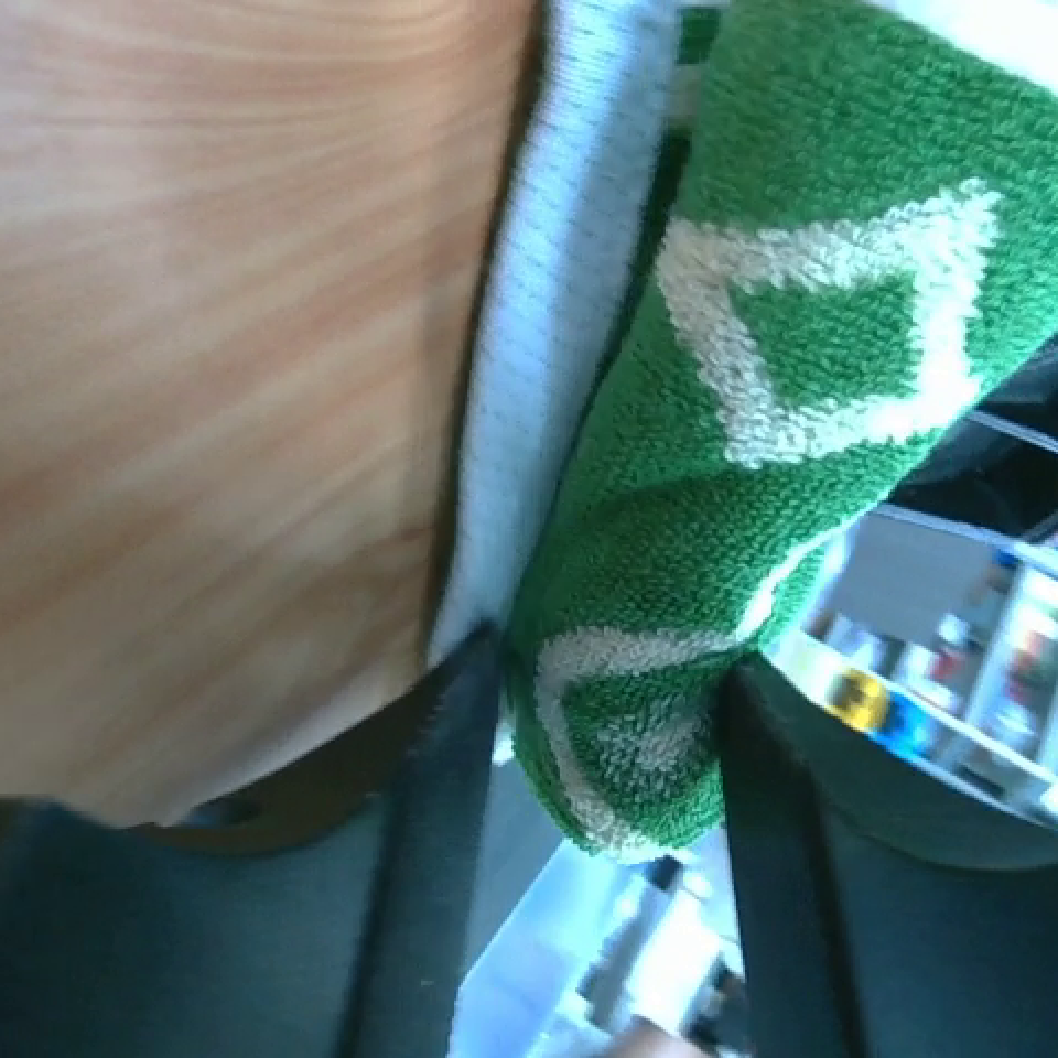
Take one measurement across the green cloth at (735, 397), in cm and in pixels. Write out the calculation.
Physical span ≈ 10.6 cm
Endpoints: (514, 711), (975, 57)
Span in the image = √((975 − 514)² + (711 − 57)²) = 800 px
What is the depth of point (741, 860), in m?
0.12
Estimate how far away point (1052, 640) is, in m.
4.29
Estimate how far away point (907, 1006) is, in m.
0.06
